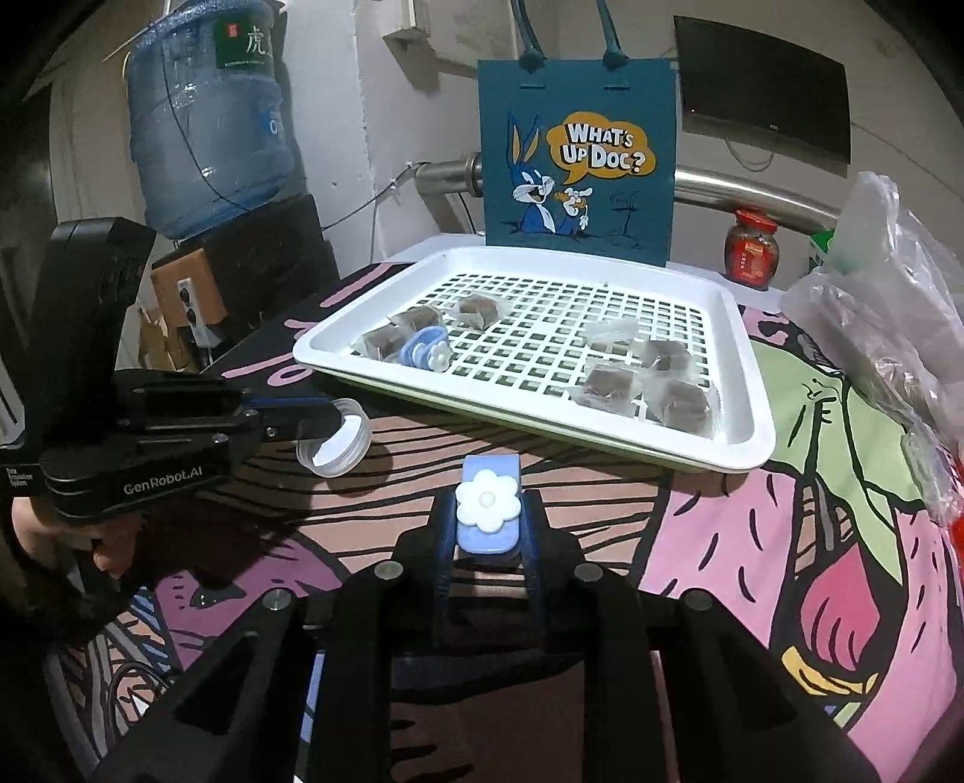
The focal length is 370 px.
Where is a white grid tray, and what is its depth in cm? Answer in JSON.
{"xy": [510, 373], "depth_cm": 24.3}
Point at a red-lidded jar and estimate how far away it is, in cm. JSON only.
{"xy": [751, 243], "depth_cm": 36.3}
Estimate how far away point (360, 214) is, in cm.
53.1
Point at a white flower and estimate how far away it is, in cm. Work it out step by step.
Location: (487, 499)
Edges: (457, 501), (520, 501)
Size in the image = 520 - 457 = 63 px
Actual size: about 2.0 cm
Distance from the camera = focal length * actual size / size in the image = 370 * 2.0 / 63 = 11.7 cm
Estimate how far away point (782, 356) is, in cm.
26.0
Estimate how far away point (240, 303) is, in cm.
41.7
